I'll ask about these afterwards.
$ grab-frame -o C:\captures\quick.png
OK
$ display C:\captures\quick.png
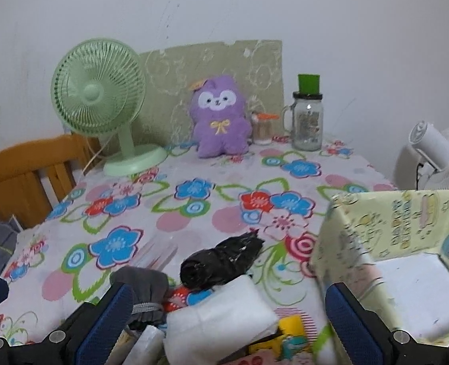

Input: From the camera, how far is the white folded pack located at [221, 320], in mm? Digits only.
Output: 160
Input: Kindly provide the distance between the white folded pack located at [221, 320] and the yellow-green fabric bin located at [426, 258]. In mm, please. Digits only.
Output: 260
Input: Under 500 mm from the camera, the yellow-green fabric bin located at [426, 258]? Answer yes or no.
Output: Yes.
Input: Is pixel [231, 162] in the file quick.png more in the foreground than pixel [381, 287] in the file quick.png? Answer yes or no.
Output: No.
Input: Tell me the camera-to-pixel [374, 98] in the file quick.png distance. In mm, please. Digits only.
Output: 638
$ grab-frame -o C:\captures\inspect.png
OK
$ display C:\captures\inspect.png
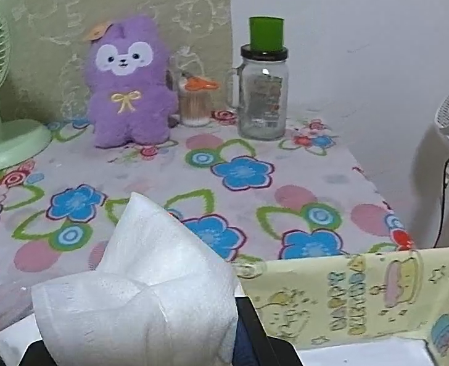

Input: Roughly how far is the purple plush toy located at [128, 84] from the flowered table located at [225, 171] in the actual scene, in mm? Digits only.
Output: 198
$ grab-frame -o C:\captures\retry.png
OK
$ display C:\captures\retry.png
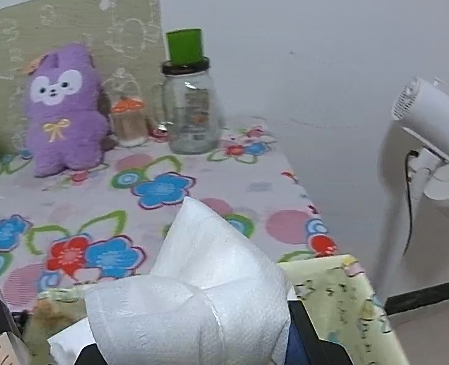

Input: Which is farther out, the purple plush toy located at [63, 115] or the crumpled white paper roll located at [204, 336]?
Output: purple plush toy
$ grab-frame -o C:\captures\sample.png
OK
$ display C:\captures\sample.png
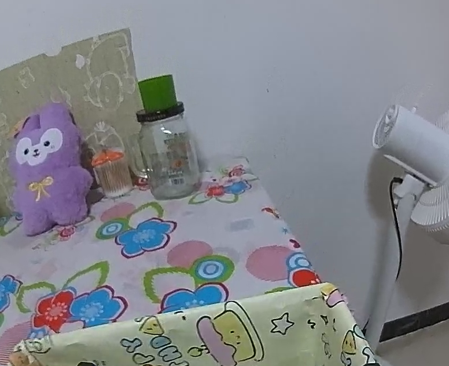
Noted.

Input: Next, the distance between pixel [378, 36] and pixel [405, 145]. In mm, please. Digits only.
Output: 253
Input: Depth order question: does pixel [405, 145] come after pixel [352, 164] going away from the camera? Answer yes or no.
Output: No.
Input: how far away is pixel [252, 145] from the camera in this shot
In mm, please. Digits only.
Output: 699
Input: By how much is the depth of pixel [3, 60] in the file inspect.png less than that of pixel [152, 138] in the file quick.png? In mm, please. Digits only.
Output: 269
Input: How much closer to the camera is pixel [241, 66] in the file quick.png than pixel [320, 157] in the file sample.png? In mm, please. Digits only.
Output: 110
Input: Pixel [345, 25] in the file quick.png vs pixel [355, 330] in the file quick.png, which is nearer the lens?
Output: pixel [355, 330] in the file quick.png
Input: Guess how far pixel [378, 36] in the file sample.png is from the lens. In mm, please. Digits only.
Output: 644
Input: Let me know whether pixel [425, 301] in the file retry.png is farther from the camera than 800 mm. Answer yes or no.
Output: Yes.
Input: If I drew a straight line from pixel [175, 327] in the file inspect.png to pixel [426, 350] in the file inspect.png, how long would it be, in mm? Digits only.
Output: 266
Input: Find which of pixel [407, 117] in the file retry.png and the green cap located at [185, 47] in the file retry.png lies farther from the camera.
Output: pixel [407, 117] in the file retry.png
